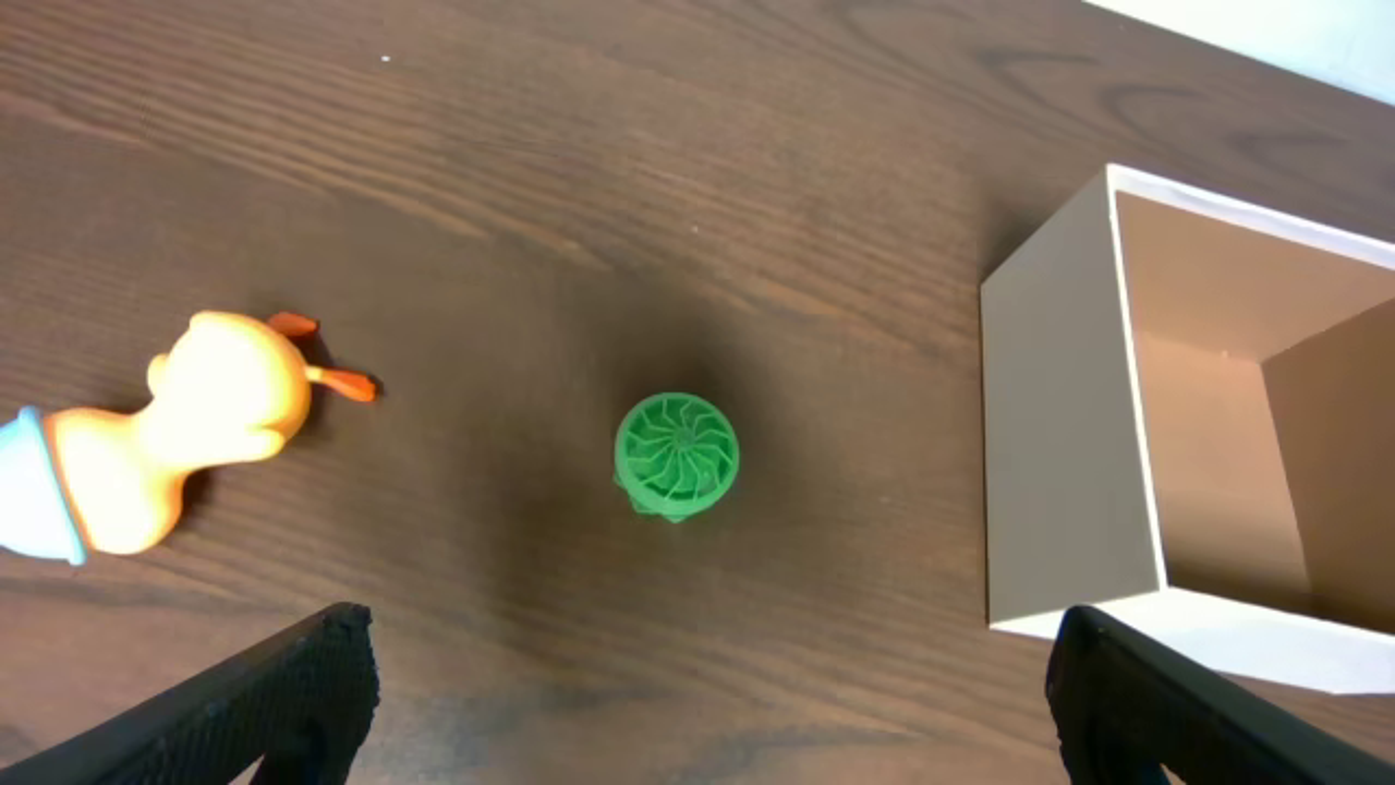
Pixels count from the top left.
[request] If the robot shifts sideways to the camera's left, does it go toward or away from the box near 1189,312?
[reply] Away from.
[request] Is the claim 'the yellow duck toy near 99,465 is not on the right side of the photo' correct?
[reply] Yes.
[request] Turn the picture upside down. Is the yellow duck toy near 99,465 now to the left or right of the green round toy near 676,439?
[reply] Right.
